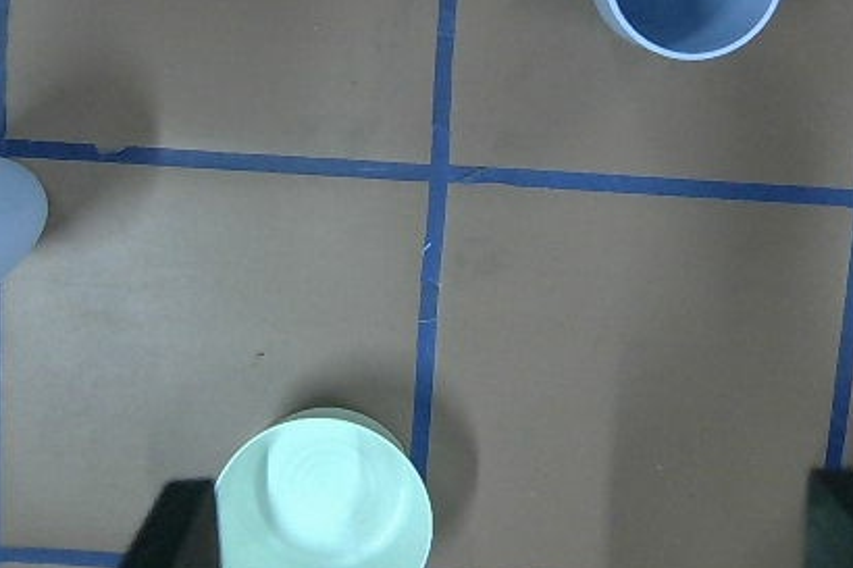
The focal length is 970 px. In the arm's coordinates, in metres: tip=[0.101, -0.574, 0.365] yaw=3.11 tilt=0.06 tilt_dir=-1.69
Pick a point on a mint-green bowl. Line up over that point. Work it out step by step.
Mint-green bowl: pixel (321, 500)
Spot straight below the gripper: (460, 225)
Gap right in the image ≈ -0.082 m
Gap up in the image ≈ -0.158 m
Image right, in the arm's axes = (cos(yaw), sin(yaw)) = (cos(3.11), sin(3.11)) = (-1.000, 0.032)
Image up, in the arm's axes = (-sin(yaw), cos(yaw)) = (-0.032, -1.000)
Move = gap right × image right + gap up × image up = -0.082 × (-1.000, 0.032) + (-0.158) × (-0.032, -1.000) = (0.087, 0.155) m
Goal = tip + move = (0.101, -0.574) + (0.087, 0.155) = (0.188, -0.419) m
Distance to move = √(0.087² + 0.155²) = 0.178 m
Lined up before the move (within 0.02 m)? 0.178 ≥ 0.02, so no
